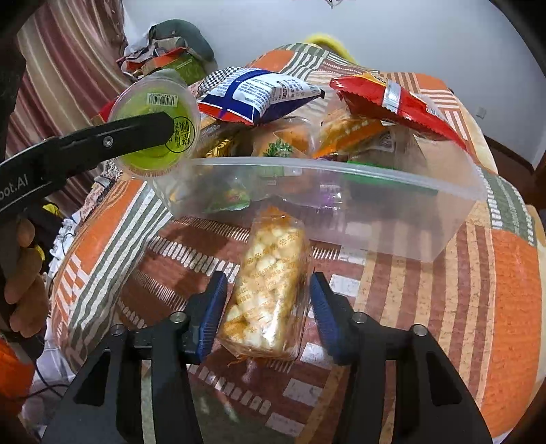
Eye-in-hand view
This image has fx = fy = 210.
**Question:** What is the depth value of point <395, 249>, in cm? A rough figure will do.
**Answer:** 13

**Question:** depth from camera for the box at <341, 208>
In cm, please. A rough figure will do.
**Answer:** 12

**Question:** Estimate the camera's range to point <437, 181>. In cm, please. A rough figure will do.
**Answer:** 7

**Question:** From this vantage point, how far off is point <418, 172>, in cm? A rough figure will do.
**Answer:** 12

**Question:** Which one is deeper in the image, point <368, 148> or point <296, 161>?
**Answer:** point <368, 148>

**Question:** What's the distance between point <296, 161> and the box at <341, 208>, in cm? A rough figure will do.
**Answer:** 4

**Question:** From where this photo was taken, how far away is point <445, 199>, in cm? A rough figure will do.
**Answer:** 8

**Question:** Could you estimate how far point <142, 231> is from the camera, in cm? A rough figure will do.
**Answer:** 24

